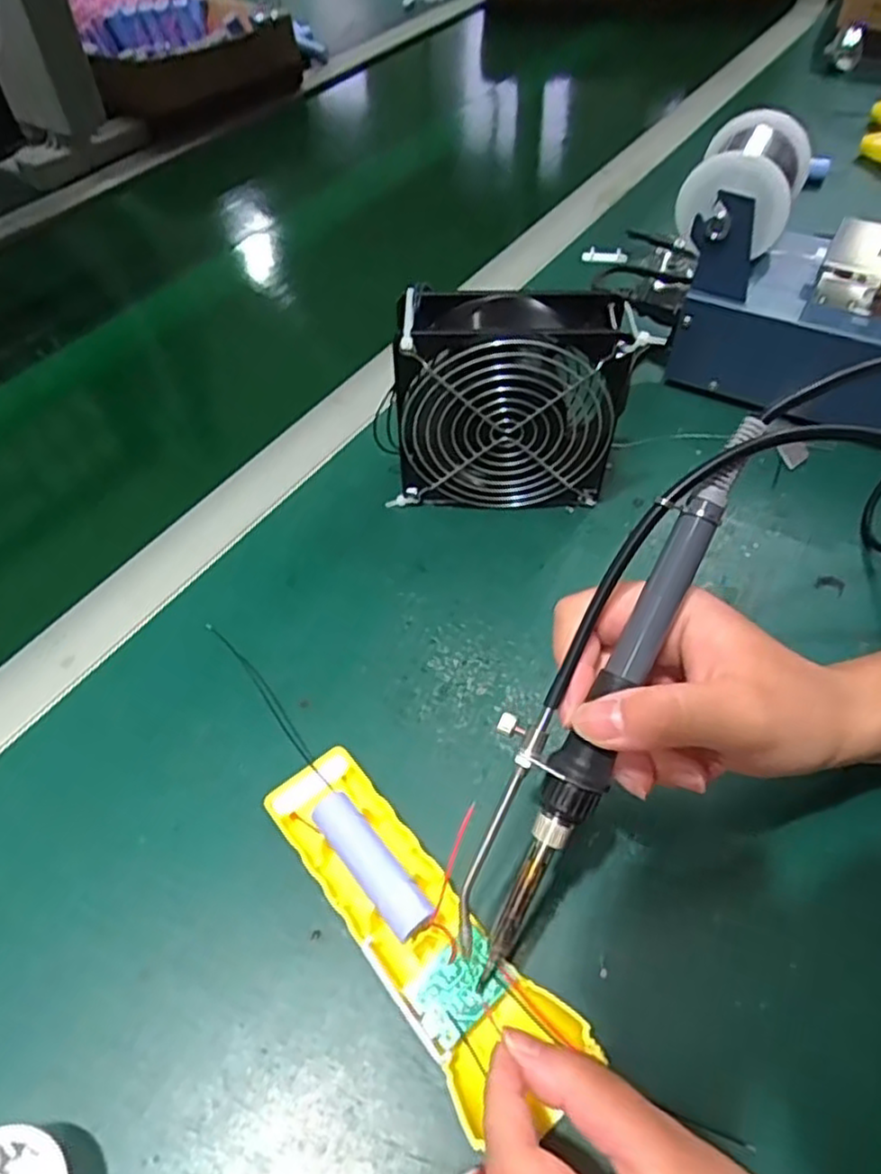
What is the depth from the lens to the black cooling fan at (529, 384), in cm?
41.3
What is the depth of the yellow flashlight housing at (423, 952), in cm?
28.5
